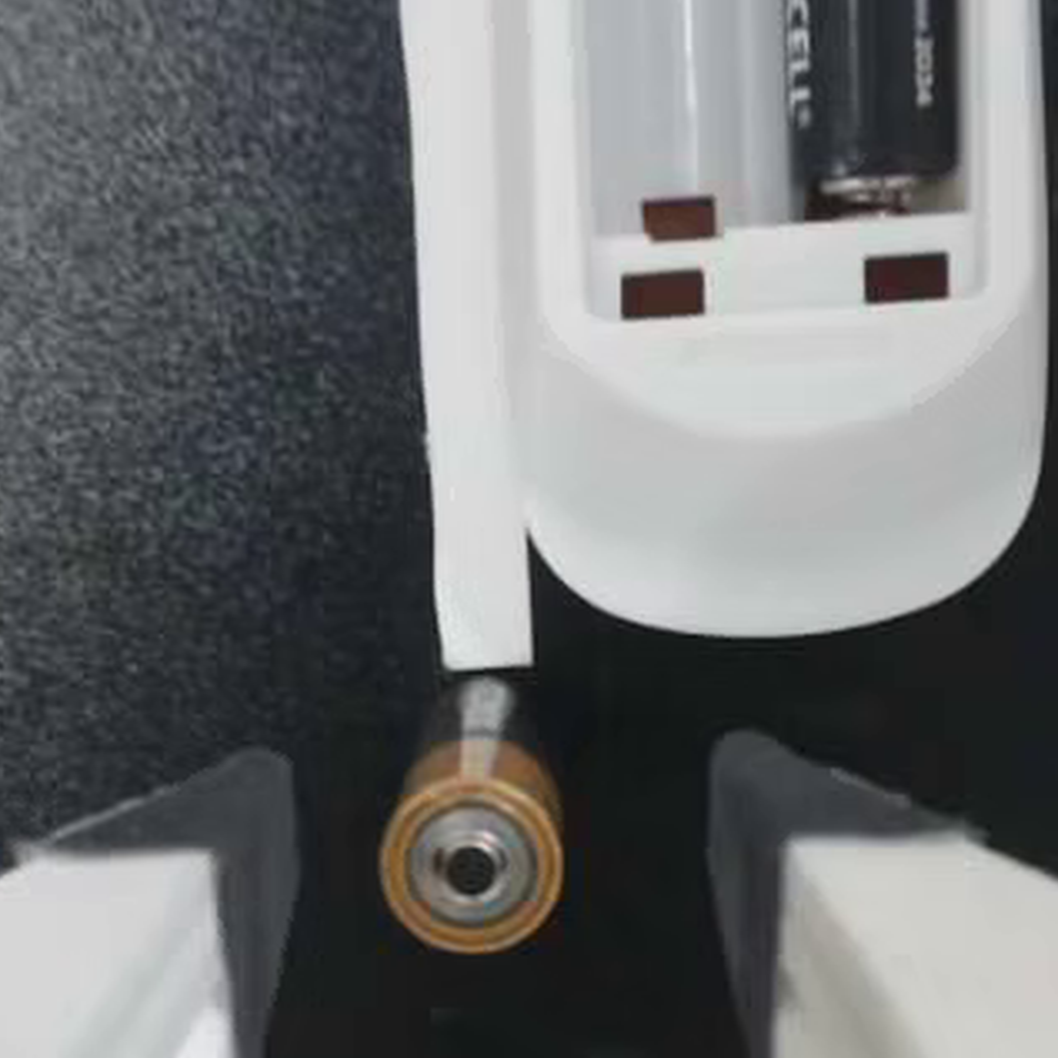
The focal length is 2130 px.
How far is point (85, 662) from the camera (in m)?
0.20
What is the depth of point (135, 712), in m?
0.20
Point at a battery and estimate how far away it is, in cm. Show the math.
Location: (872, 58)
Endpoints: (789, 103), (956, 103)
Apparent span = 956 − 789 = 167 px
Physical span ≈ 1.3 cm
Distance from the camera = focal length × physical span ÷ apparent span = 2130 × 1.3 ÷ 167 = 16.6 cm
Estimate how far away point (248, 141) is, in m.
0.19
